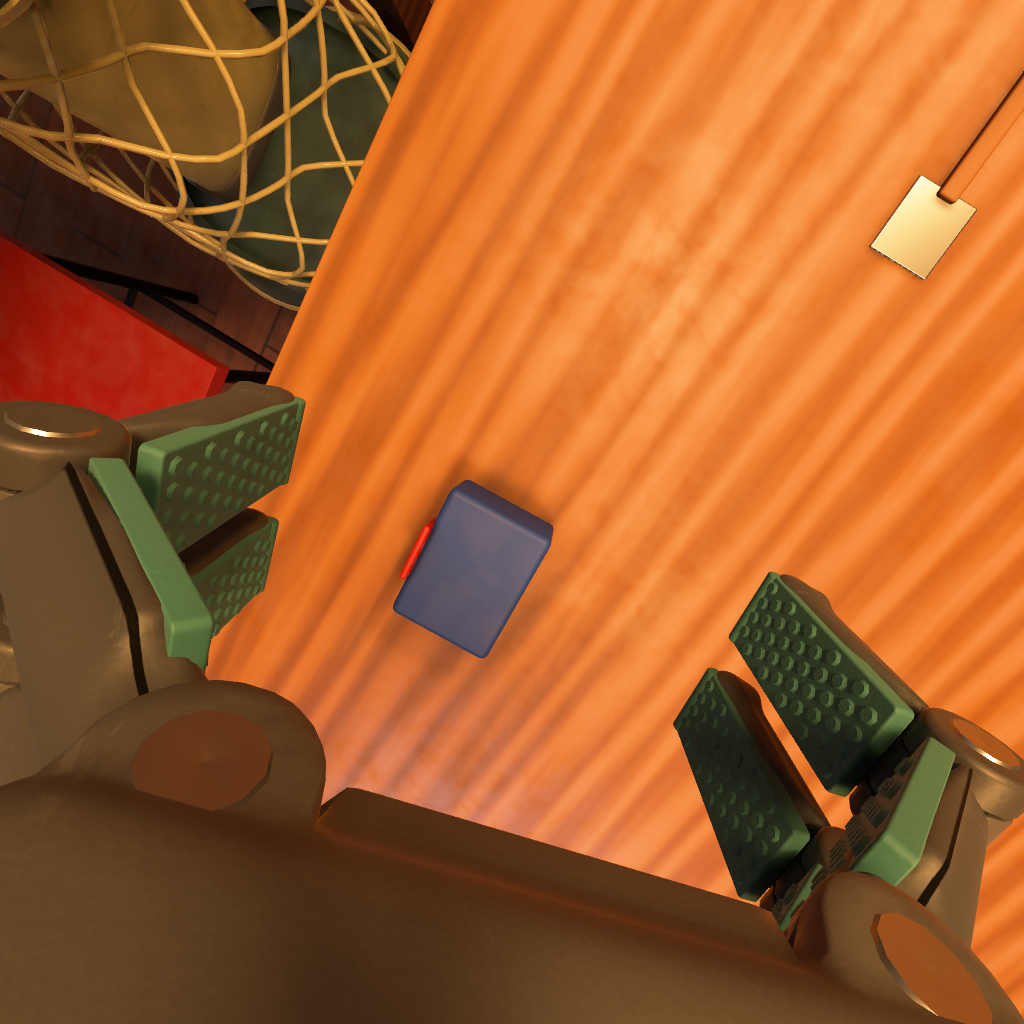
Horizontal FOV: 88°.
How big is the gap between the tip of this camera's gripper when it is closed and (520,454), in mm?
327

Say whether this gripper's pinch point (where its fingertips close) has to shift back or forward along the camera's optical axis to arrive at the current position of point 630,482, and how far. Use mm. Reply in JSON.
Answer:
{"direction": "forward", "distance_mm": 314}

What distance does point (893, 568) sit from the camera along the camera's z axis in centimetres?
43.1

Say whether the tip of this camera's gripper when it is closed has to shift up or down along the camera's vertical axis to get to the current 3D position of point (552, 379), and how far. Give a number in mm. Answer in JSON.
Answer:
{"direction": "up", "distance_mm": 125}

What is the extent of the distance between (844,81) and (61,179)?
5.631ft

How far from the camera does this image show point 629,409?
0.430 metres

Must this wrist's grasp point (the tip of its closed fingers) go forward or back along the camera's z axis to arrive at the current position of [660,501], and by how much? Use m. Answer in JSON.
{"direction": "forward", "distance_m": 0.314}

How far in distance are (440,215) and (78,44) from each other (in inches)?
25.78

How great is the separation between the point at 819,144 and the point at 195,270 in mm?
1411

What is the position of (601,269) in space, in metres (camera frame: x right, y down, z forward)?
(0.070, -0.189, 0.410)

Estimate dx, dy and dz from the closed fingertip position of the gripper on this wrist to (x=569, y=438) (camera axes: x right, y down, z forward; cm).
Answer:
(4.9, -7.8, 31.2)

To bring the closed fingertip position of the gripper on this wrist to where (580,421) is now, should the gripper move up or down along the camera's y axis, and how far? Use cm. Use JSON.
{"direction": "up", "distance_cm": 9.2}

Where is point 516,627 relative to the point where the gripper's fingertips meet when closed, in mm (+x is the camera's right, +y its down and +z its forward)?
(5, 90, 355)

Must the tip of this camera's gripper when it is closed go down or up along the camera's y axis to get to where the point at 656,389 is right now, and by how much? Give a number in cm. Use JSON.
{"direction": "up", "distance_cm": 11.5}

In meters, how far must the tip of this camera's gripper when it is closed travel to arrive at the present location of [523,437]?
0.327

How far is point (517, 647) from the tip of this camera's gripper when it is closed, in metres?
0.376

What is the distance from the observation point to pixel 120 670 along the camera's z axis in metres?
0.044

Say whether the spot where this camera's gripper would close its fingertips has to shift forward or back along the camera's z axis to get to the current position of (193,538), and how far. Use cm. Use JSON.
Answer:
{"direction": "back", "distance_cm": 4.1}

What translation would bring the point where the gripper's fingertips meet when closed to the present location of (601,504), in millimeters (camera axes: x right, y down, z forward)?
(77, -23, 321)

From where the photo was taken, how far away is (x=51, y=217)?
1320mm
